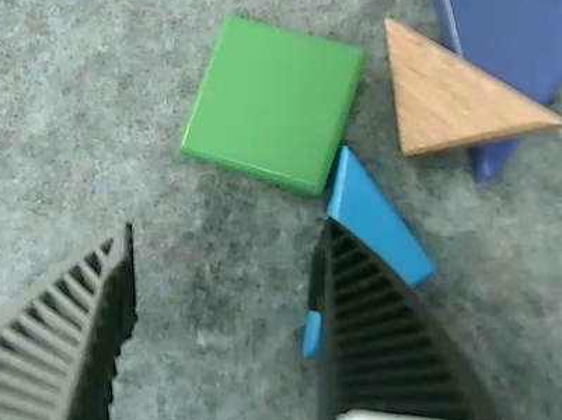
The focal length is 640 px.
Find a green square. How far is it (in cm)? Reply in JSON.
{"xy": [276, 93], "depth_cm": 13.6}
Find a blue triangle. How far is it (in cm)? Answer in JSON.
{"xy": [519, 24], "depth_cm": 13.6}
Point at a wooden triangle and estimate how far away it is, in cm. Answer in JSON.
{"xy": [453, 104], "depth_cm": 12.7}
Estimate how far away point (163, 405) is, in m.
0.134
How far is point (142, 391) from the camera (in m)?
0.135
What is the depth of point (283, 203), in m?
0.140
